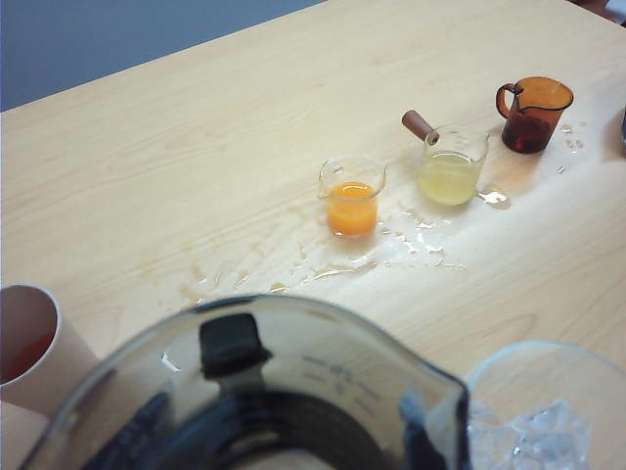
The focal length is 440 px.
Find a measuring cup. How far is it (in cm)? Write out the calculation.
Location: (350, 180)
Opposite edges: (318, 195), (376, 198)
Apparent size = √((376 − 318)² + (198 − 195)²) = 58 px
Real size ≈ 5.8 cm
Depth = focal length × real size ÷ apparent size = 440 × 5.8 ÷ 58 = 44.0 cm
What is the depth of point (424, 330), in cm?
37.4
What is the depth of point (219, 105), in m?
0.574
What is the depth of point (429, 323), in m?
0.377
